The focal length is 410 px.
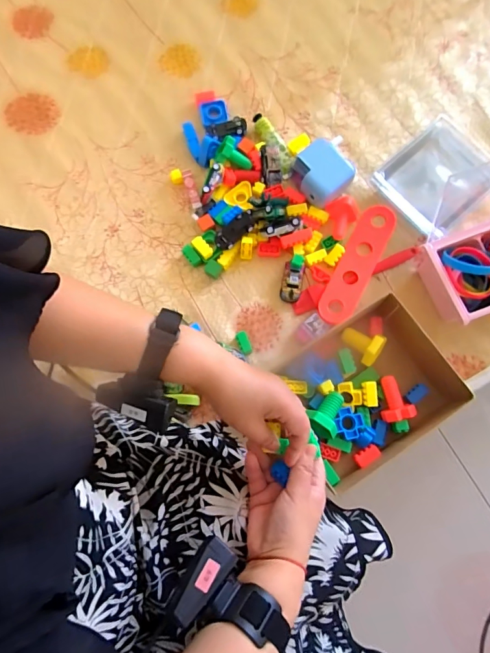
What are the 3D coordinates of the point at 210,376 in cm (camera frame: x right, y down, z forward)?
(-3.2, 4.6, 37.2)

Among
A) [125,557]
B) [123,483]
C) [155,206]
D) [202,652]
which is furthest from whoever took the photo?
[155,206]

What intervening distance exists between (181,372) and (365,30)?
703 millimetres

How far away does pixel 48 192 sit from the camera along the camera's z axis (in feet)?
2.107

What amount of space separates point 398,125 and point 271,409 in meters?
0.546

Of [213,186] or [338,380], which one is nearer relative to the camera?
[338,380]

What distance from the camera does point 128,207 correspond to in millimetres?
651

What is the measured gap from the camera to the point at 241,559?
0.413 metres

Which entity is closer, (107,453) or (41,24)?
(107,453)

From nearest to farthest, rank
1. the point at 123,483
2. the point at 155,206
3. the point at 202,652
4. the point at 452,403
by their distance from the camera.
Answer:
the point at 202,652
the point at 123,483
the point at 452,403
the point at 155,206

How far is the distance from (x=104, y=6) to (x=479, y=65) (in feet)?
2.203

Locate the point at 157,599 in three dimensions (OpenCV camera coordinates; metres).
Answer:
(-0.087, 0.273, 0.407)

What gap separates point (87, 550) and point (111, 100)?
681mm

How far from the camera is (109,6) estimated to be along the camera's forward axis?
74.0cm

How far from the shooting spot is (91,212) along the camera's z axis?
2.117 feet

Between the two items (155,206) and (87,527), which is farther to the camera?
(155,206)

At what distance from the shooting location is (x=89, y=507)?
13.68 inches

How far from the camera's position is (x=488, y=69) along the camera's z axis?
0.686m

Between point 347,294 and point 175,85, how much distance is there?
467mm

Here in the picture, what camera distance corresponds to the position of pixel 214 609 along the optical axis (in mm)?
341

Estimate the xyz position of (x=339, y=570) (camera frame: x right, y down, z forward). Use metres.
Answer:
(0.102, 0.264, 0.440)

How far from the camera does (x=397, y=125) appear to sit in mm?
670

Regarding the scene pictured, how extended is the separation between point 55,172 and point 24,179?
0.048m
